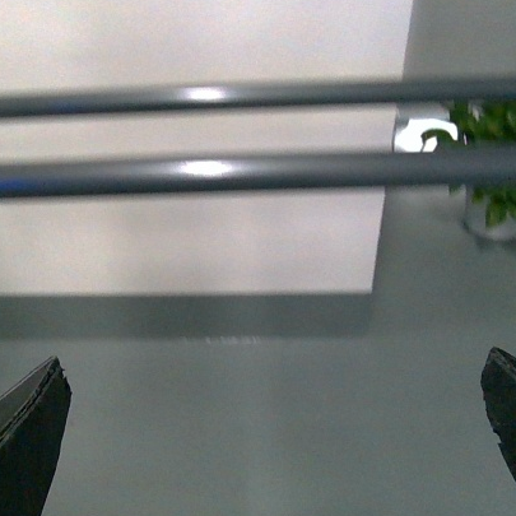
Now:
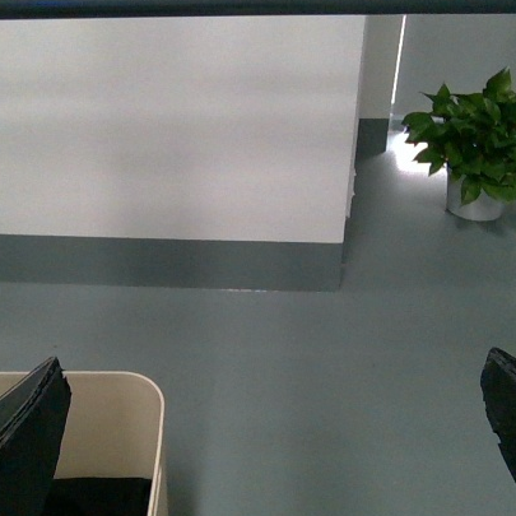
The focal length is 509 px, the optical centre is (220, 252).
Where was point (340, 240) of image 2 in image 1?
[369, 285]
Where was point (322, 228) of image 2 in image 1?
[351, 275]
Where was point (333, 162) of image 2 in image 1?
[365, 212]
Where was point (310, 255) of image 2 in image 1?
[338, 303]
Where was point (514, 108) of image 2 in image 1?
out of view
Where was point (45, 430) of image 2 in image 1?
on the gripper
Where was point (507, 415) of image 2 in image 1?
on the gripper
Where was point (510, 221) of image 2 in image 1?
out of view
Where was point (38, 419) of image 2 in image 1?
on the gripper
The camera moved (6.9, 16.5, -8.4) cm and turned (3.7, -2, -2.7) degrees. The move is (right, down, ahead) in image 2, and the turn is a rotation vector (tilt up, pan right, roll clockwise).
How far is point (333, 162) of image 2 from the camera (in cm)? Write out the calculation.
Same point in image 1: (365, 212)
Lens distortion: small
Corrected for the turn = (365, 212) rotated by (-3.7, 2, 2.7) degrees = (385, 252)
Parallax in y = 252 - 162 = 90 px
Pixels from centre = 252 - 252 = 0 px
Depth = (focal length × move down - pixels from centre × move ahead) / parallax = (509 × 16.5 - 0 × (-8.4)) / 90 = (8398.5 - 0) / 90 = 8398.5 / 90 = 93.3 cm
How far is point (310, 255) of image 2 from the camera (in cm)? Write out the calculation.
Same point in image 1: (338, 303)
Lens distortion: small
Corrected for the turn = (338, 303) rotated by (-3.7, 2, 2.7) degrees = (355, 343)
Parallax in y = 343 - 255 = 88 px
Pixels from centre = 343 - 252 = 91 px
Depth = (focal length × move down - pixels from centre × move ahead) / parallax = (509 × 16.5 - 91 × (-8.4)) / 88 = (8398.5 - (-764.4)) / 88 = 9162.9 / 88 = 104.1 cm
